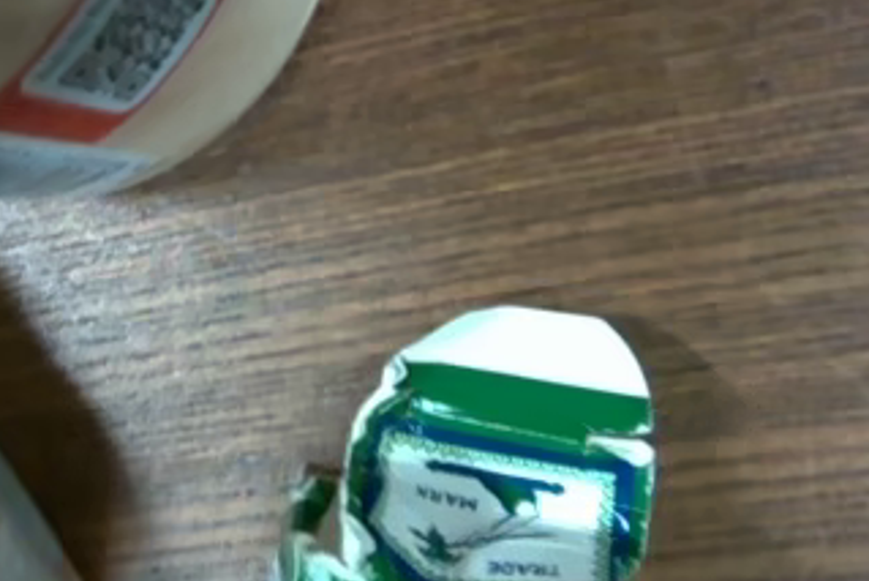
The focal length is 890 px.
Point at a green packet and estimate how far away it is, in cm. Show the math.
Position in the image: (499, 459)
Edge pixels: (351, 440), (652, 475)
Size in pixels = √((652 - 351)² + (475 - 440)²) = 303 px
Physical size ≈ 2.7 cm
Depth = focal length · physical size / size in pixels = 890 · 2.7 / 303 = 7.9 cm
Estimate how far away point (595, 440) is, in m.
0.077
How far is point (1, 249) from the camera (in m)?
0.108
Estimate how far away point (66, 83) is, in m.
0.062
